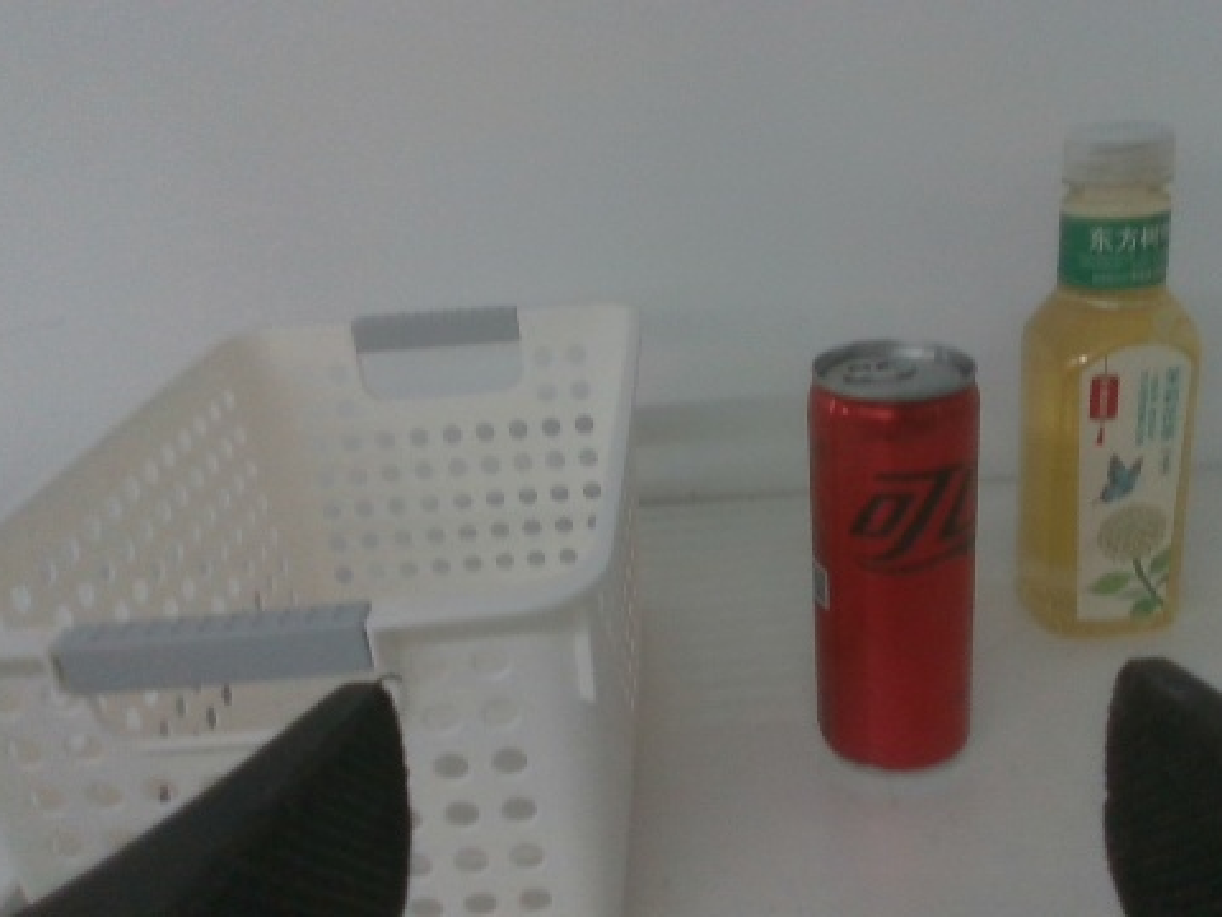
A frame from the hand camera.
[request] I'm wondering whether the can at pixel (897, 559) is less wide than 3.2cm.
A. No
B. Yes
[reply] A
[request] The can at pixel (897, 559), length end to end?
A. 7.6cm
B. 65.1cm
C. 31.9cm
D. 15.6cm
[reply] D
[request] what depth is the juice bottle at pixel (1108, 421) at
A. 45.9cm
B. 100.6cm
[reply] A
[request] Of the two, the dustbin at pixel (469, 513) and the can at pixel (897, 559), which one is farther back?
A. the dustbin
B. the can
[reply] A
